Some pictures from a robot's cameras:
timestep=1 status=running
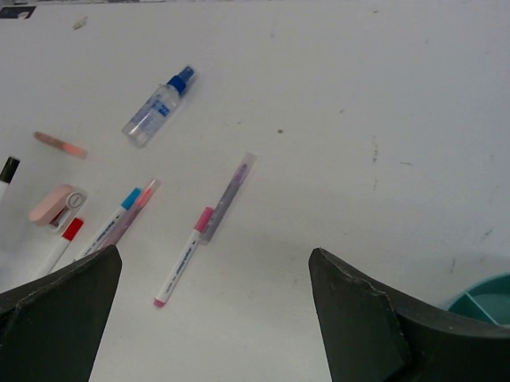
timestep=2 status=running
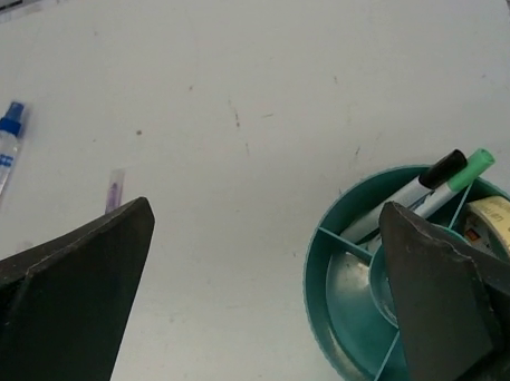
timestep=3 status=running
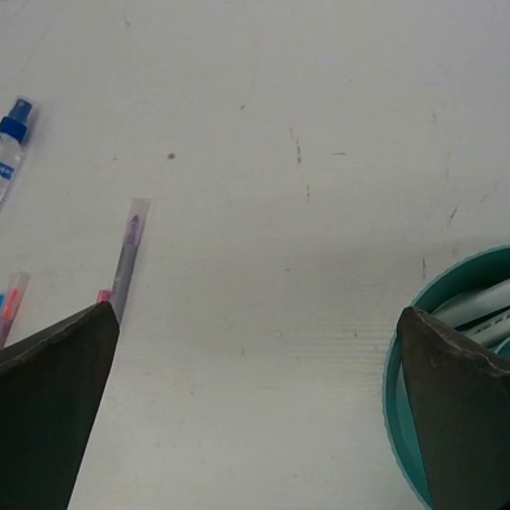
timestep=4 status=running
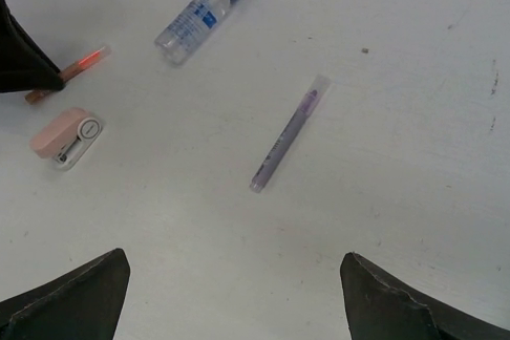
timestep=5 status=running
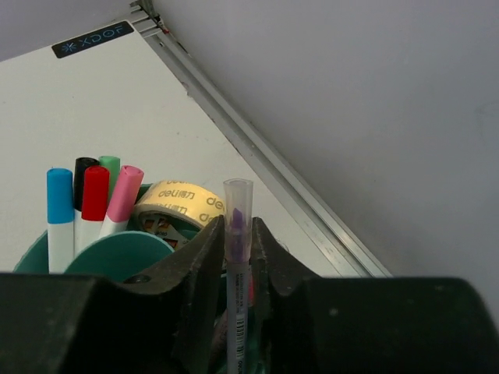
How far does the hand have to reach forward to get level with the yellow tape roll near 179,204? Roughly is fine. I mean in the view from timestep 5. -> 11 mm.
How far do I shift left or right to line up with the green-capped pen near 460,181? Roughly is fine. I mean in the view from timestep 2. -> Looks like 113 mm to the right.
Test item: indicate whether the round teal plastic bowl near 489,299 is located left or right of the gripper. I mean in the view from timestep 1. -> Pretty sure it's right.
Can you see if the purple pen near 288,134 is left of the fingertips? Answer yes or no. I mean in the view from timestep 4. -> no
